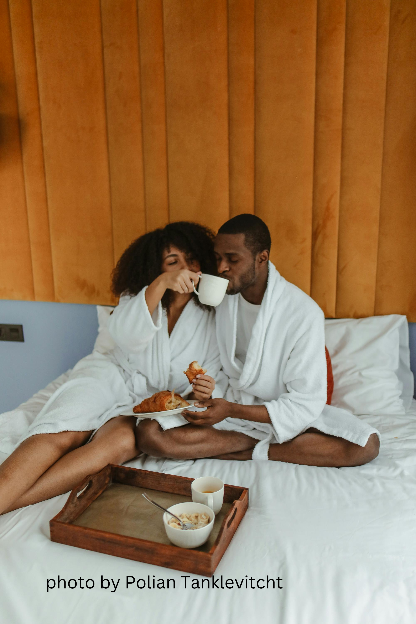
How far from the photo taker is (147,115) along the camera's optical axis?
204 cm

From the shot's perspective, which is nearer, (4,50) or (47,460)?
(47,460)

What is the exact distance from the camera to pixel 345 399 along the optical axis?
1.74 metres

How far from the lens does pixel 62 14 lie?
2.06 m

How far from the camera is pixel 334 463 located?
1416mm

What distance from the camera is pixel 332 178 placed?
186cm

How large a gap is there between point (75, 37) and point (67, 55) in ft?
0.27

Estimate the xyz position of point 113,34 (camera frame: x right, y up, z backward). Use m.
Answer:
(-0.42, 1.23, -2.01)

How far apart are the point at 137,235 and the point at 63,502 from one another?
50.1 inches

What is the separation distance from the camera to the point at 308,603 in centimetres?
87

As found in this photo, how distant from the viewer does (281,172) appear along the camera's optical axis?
1910mm

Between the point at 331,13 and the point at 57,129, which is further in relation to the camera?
the point at 57,129

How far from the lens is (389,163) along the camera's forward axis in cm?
179

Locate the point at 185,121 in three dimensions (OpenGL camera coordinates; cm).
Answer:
(-10, 84, -199)

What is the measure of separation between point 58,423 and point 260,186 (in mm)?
1246

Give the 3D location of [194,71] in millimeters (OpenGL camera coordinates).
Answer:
(-56, 1028, -1938)

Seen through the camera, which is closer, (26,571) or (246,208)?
(26,571)

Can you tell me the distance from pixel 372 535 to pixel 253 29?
186 centimetres

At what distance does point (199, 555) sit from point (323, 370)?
0.75 metres

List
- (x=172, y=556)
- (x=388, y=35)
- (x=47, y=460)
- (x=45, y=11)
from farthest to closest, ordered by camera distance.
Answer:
(x=45, y=11) → (x=388, y=35) → (x=47, y=460) → (x=172, y=556)

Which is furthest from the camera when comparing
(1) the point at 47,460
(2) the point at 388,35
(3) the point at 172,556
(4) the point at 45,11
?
(4) the point at 45,11

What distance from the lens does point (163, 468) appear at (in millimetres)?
1413

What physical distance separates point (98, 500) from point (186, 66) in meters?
1.73
